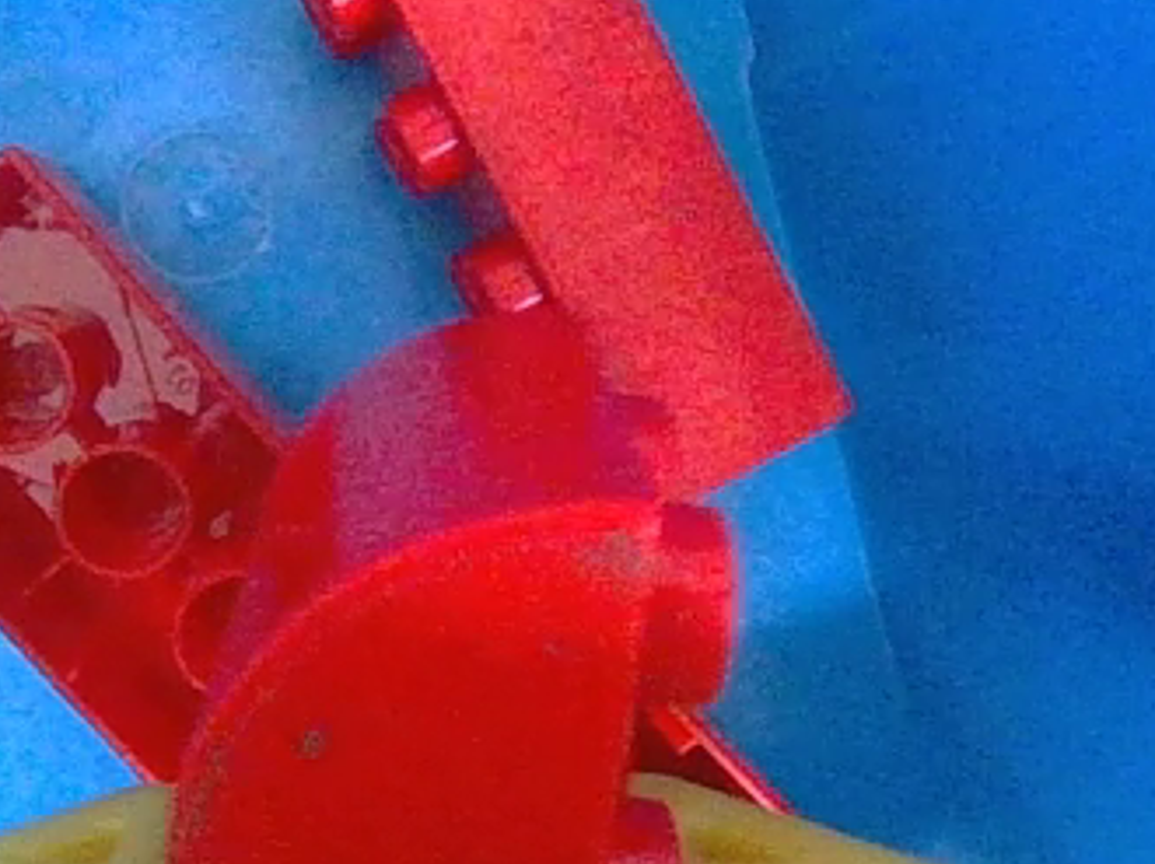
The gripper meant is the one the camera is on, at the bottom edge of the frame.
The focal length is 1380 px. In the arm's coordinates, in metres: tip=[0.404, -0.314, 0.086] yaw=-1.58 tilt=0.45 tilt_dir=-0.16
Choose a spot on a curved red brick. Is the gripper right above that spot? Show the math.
Curved red brick: pixel (397, 795)
Spot straight below the gripper: (396, 857)
Gap right in the picture ~ -0.002 m
Gap up in the picture ~ 0.015 m
Picture right, in the arm's axes = (cos(yaw), sin(yaw)) = (cos(-1.58), sin(-1.58)) = (-0.009, -1.000)
Picture up, in the arm's axes = (-sin(yaw), cos(yaw)) = (1.000, -0.009)
Move = gap right * picture right + gap up * picture up = -0.002 * (-0.009, -1.000) + 0.015 * (1.000, -0.009) = (0.015, 0.002) m
Goal = tip + move = (0.404, -0.314) + (0.015, 0.002) = (0.419, -0.312) m
Distance to move = sqrt(0.015**2 + 0.002**2) = 0.015 m
Lined up (within 0.02 m)? 0.015 < 0.02, so yes
